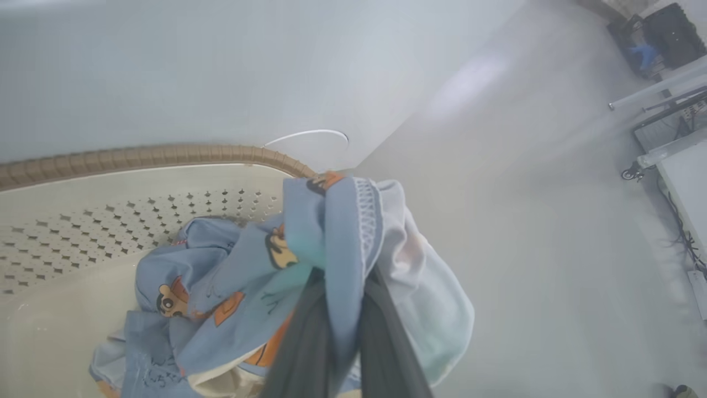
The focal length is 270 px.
i need the depth for the point at x=475, y=244
I need it in cm.

The photo places the point at x=475, y=244 at a depth of 46.7 cm.

Please determine how far apart the point at x=377, y=47 and the point at x=108, y=360 are. I need it in cm.

Between the point at x=377, y=47 and the point at x=108, y=360, the distance is 32.1 cm.

Depth-wise, the point at x=108, y=360 or the point at x=273, y=109: which comes first?

For the point at x=108, y=360 versus the point at x=273, y=109, closer to the camera is the point at x=273, y=109.

Distance of the point at x=135, y=243 from camera < 30 cm?

yes

the depth at the point at x=506, y=106? I need it in cm.

The distance from the camera to the point at x=506, y=106 is 65.8 cm.

Give the depth of the point at x=377, y=47 relative to the camera. I need it in cm.

The depth of the point at x=377, y=47 is 15.1 cm.

